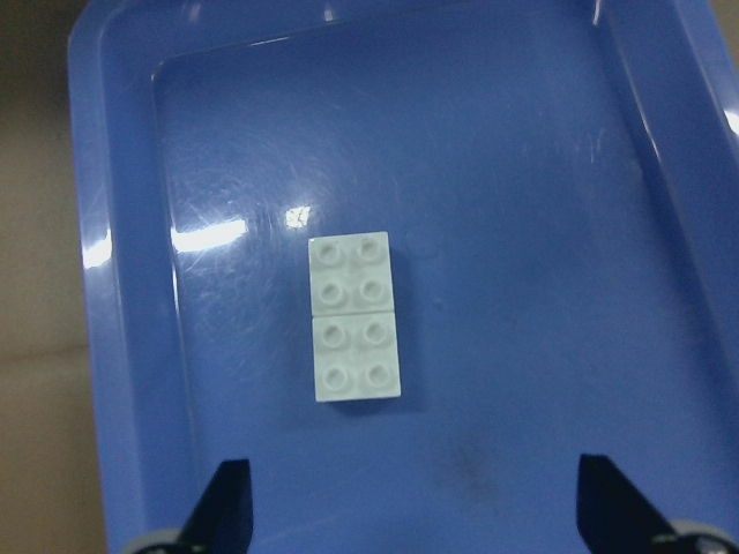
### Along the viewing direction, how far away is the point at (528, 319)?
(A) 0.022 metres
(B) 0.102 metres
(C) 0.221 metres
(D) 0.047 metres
C

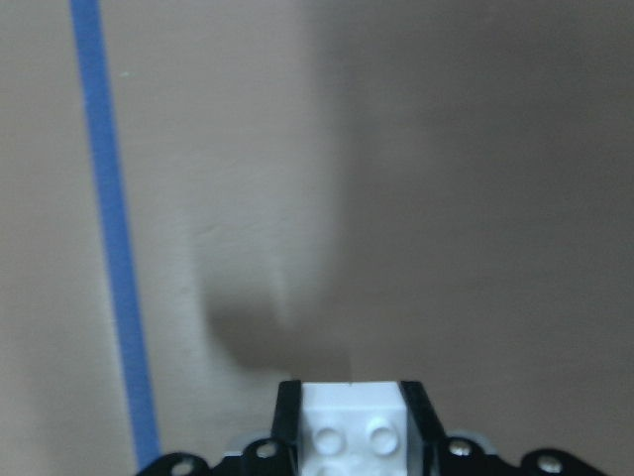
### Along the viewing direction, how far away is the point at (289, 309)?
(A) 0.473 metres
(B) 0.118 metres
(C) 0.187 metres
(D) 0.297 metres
C

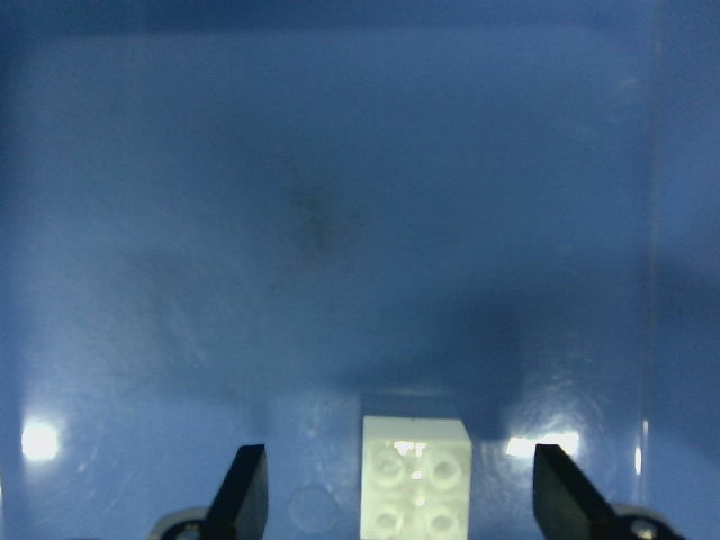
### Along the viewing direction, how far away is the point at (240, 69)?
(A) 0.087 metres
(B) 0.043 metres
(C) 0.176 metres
C

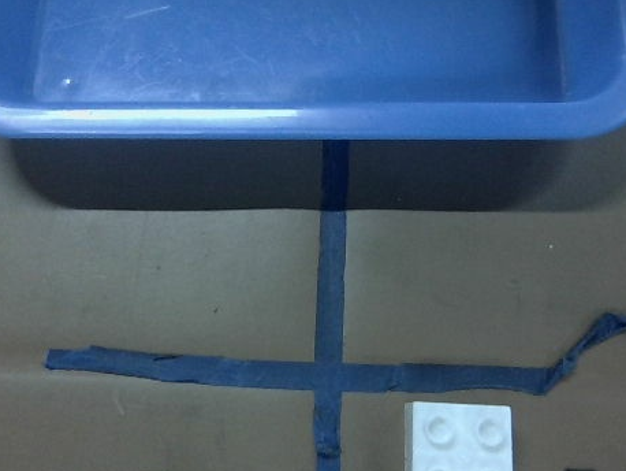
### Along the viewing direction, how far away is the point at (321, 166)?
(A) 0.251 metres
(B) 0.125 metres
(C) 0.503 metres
A

